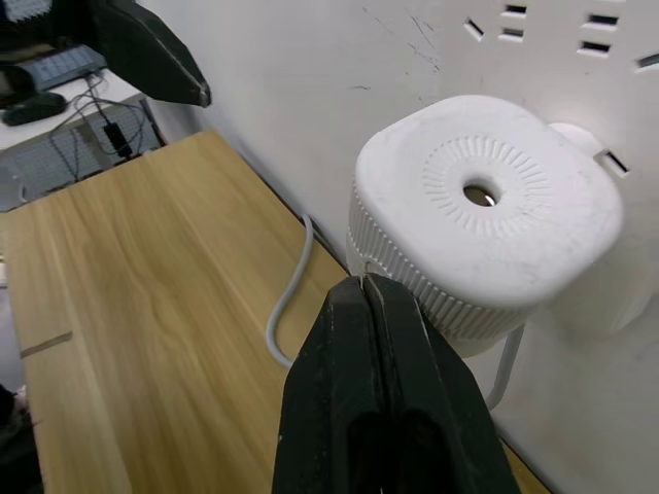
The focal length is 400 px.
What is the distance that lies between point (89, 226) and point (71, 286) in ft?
0.29

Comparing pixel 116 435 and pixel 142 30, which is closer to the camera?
pixel 142 30

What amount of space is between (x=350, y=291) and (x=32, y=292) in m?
0.46

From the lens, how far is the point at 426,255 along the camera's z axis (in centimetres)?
8.2

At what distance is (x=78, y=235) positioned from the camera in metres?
0.47

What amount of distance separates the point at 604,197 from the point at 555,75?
54 millimetres

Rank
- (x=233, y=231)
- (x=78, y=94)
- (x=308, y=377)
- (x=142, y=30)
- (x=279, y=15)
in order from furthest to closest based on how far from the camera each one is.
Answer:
(x=78, y=94) > (x=233, y=231) > (x=279, y=15) > (x=142, y=30) > (x=308, y=377)

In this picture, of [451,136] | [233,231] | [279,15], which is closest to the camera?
[451,136]

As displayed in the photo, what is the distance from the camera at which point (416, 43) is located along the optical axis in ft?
0.67

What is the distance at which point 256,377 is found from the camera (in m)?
0.33

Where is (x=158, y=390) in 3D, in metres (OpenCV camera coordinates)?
(-0.144, 0.121, 0.331)

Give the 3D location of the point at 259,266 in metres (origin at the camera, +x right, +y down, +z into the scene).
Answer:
(-0.073, 0.023, 0.413)

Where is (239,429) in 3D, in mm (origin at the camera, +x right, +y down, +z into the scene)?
(-71, 142, 306)

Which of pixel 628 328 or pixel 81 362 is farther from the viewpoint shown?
pixel 81 362

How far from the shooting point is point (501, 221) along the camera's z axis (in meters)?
0.09

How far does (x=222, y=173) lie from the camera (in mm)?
521

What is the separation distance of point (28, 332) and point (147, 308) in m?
0.11

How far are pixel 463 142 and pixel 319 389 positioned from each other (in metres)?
0.07

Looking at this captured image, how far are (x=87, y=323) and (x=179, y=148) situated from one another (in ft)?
0.91

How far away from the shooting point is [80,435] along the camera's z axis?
0.31 metres

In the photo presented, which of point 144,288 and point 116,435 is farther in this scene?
point 144,288

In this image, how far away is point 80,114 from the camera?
69.1cm

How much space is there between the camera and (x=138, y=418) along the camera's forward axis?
31.7 cm
